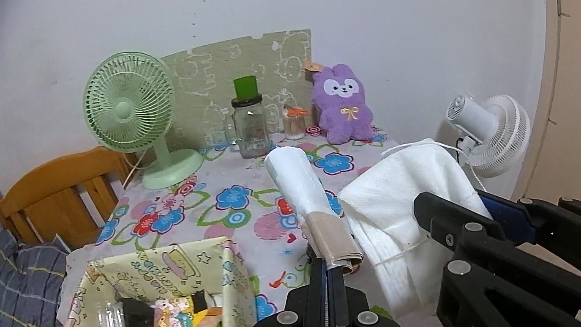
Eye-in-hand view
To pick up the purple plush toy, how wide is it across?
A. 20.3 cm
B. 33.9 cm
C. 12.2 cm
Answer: C. 12.2 cm
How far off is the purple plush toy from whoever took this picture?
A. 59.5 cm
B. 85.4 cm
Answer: A. 59.5 cm
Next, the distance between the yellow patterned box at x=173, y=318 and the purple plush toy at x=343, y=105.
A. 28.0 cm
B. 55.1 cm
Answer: B. 55.1 cm
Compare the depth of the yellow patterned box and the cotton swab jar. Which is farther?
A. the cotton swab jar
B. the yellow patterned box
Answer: A. the cotton swab jar
